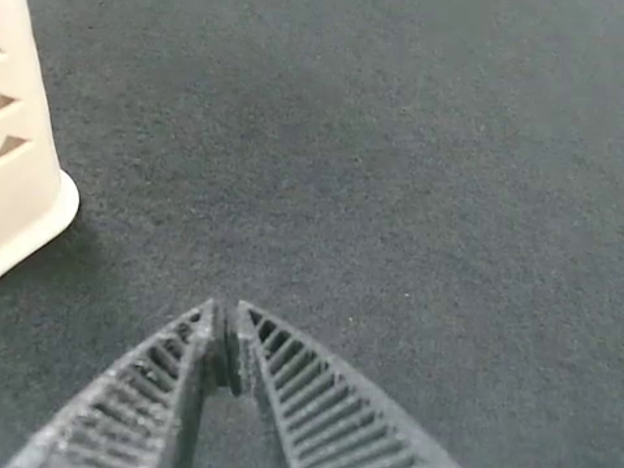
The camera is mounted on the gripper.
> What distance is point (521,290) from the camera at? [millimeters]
220 mm
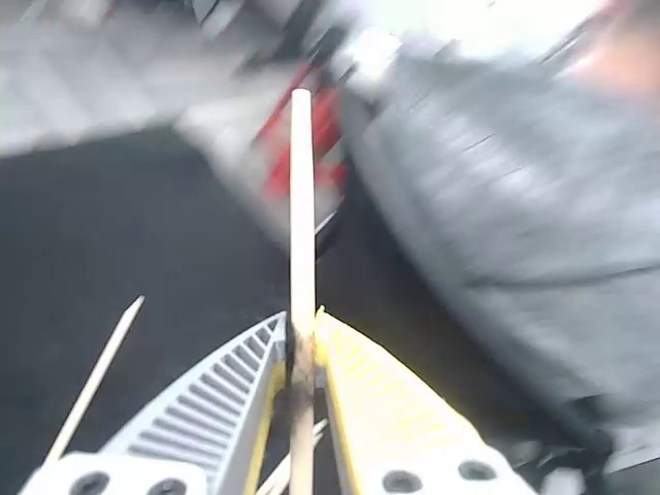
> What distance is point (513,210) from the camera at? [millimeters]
435 mm
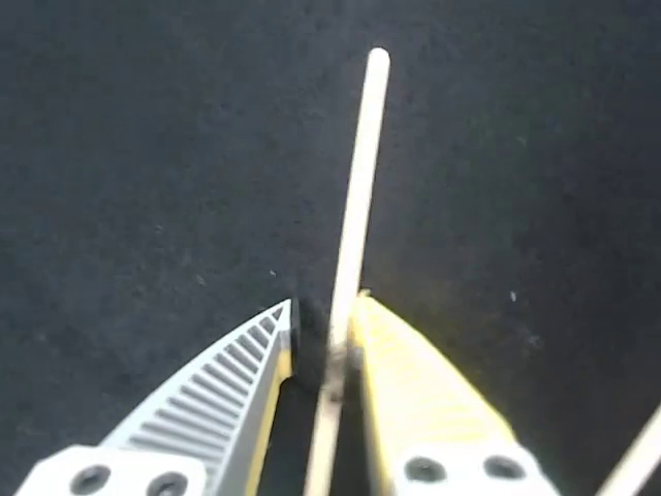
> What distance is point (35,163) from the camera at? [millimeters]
150 mm
